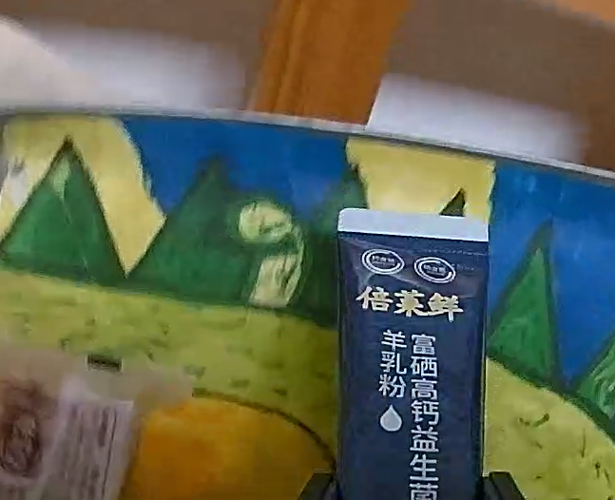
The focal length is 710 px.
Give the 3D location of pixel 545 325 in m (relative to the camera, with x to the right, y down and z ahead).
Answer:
(0.084, 0.026, 0.240)

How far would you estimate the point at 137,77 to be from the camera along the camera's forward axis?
0.849 ft

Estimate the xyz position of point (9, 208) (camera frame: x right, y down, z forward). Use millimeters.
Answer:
(-100, -15, 221)

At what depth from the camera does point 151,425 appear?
0.194 m

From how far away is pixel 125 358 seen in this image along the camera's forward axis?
0.204 m

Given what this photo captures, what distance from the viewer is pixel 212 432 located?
7.74 inches

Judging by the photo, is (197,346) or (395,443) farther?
(197,346)

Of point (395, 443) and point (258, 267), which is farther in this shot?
point (258, 267)

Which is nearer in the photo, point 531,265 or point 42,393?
point 42,393

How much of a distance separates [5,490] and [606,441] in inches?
7.31

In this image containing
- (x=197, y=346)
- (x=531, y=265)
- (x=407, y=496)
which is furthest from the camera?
(x=531, y=265)

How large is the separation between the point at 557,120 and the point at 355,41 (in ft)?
0.365

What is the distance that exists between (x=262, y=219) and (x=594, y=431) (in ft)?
0.436

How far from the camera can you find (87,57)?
25.1 cm

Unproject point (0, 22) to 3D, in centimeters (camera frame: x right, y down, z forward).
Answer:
(-10.9, -8.1, 22.4)

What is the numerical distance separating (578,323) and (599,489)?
6.4 centimetres

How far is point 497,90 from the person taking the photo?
293 mm

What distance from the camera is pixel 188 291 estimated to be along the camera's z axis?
0.222 meters

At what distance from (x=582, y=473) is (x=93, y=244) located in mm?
175

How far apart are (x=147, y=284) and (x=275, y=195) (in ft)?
0.171

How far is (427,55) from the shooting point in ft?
0.924

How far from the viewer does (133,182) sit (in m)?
0.231

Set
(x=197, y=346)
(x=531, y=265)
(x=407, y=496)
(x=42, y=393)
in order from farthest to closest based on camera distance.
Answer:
(x=531, y=265) > (x=197, y=346) > (x=42, y=393) > (x=407, y=496)
